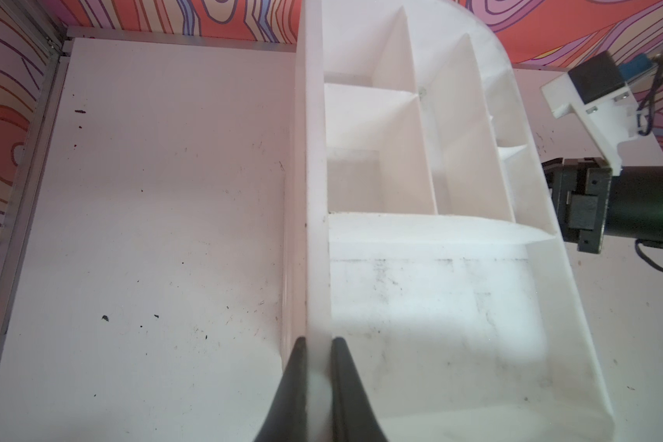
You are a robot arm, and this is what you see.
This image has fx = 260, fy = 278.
Q: How far off is the white organizer located at (427, 267) from the hand's fingertips? Reply in plain English.
A: Around 4 inches, I'd say.
